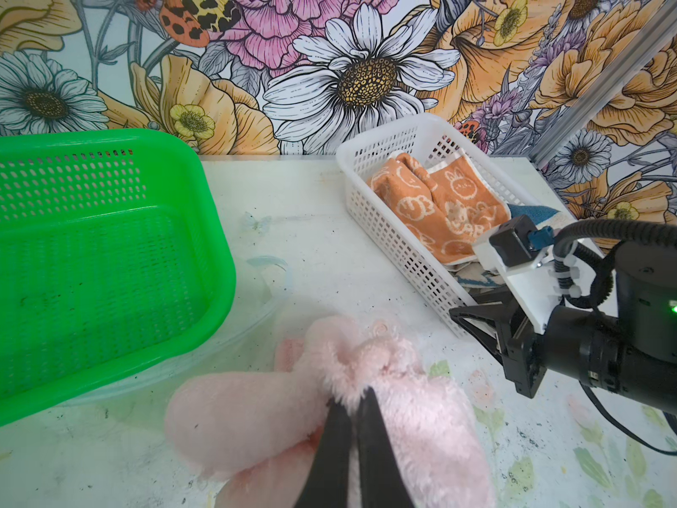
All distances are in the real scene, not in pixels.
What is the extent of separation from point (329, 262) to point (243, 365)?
0.17 m

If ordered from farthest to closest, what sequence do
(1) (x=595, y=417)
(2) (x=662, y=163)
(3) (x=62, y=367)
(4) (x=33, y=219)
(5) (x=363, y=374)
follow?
(2) (x=662, y=163) > (1) (x=595, y=417) > (4) (x=33, y=219) > (3) (x=62, y=367) > (5) (x=363, y=374)

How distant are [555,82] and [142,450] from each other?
0.89 metres

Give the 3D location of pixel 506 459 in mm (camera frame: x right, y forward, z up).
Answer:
(208, 347, -236)

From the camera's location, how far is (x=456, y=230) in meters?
0.40

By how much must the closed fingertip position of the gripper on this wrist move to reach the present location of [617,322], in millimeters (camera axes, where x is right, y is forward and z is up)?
(197, 100, 2)

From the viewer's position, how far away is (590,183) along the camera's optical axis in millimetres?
666

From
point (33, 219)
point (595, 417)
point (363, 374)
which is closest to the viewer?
point (363, 374)

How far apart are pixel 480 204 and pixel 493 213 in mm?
23

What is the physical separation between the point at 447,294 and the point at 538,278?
130 millimetres

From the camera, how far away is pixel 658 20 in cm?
50.1

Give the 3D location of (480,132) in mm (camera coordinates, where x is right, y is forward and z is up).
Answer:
(334, 644, 268)

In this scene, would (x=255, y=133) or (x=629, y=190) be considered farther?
(x=629, y=190)

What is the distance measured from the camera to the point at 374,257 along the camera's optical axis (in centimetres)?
45.4

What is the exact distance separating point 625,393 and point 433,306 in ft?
0.73

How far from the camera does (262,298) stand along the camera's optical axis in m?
0.38

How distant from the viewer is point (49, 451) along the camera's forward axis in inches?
10.72

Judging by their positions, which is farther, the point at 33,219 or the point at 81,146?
the point at 33,219

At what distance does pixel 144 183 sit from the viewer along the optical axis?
1.255ft

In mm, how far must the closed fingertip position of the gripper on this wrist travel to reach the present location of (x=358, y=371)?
11

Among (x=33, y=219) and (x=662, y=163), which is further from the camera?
(x=662, y=163)

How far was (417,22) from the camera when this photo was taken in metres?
0.42

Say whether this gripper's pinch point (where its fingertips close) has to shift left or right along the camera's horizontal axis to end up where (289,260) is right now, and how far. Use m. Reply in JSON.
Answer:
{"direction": "left", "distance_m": 0.074}

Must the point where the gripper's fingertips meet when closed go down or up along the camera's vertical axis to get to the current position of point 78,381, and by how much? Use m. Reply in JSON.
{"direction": "down", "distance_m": 0.038}

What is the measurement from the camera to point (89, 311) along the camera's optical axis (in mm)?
328

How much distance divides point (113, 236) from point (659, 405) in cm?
55.3

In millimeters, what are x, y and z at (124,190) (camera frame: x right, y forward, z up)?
(-272, 378, 76)
